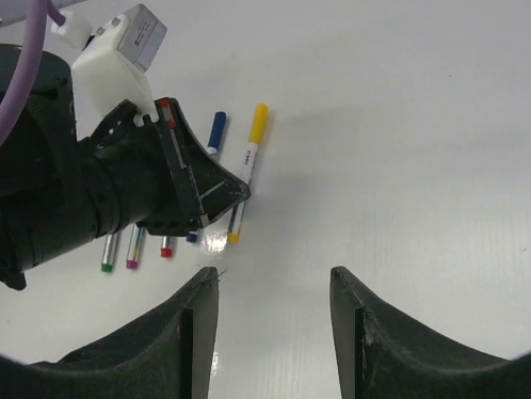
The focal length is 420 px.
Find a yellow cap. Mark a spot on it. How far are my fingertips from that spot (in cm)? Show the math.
Where the fingertips would meet: at (273, 276), depth ≈ 15.0 cm
Yellow cap: at (261, 111), depth ≈ 41.6 cm
Forward = object depth - fingertip depth = 41.6 - 15.0 = 26.6 cm
Right of the fingertips ≈ -1.4 cm
Down from the fingertips ≈ -13.5 cm
Distance = √(forward² + right² + down²) = √(26.6² + (-1.4)² + (-13.5)²) = 29.9 cm
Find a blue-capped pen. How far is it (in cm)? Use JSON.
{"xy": [221, 118], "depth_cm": 43.4}
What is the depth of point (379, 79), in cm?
38.8
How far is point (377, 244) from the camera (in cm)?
33.7
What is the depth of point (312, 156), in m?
0.387
